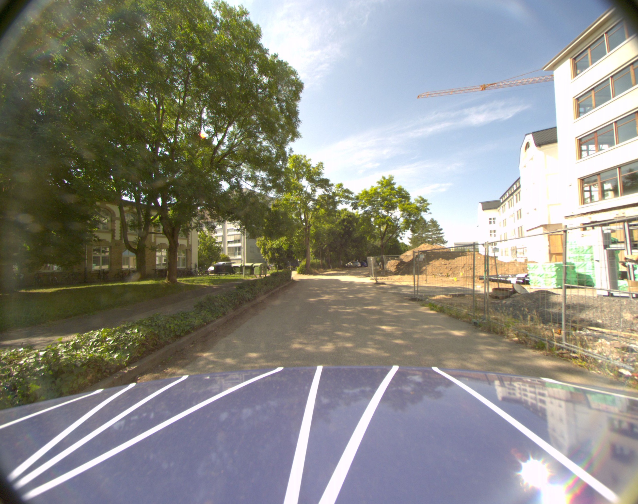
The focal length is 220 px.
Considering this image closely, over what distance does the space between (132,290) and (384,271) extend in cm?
2231

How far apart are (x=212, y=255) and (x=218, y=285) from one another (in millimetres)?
32653

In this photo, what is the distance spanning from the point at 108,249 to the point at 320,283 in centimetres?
2011

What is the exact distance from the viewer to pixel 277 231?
12.2 meters

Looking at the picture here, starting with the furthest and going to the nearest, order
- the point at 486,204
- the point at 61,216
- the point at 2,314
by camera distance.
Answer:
1. the point at 486,204
2. the point at 61,216
3. the point at 2,314

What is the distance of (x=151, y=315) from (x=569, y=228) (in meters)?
32.8

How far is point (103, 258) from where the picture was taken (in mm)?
20601

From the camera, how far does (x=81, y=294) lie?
10.5m

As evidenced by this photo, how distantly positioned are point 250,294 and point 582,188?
3015 cm

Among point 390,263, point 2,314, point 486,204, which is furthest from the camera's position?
point 486,204

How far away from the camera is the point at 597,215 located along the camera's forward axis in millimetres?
19302

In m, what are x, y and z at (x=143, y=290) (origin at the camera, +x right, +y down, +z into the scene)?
(-9.35, 1.87, 11.85)

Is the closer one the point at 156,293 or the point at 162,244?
the point at 156,293

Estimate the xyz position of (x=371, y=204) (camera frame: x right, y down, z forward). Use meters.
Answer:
(6.07, -5.88, 26.32)

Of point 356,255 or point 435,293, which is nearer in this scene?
point 435,293

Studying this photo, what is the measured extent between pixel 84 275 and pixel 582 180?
147 feet

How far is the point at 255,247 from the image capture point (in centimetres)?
5716

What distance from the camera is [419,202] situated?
25097mm

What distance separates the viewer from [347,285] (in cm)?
1576

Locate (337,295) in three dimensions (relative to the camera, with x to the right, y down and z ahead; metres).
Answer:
(0.87, 2.09, 11.50)

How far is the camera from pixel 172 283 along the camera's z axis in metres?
13.2

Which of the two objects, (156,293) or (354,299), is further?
(156,293)

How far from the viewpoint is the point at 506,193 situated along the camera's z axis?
6098 cm
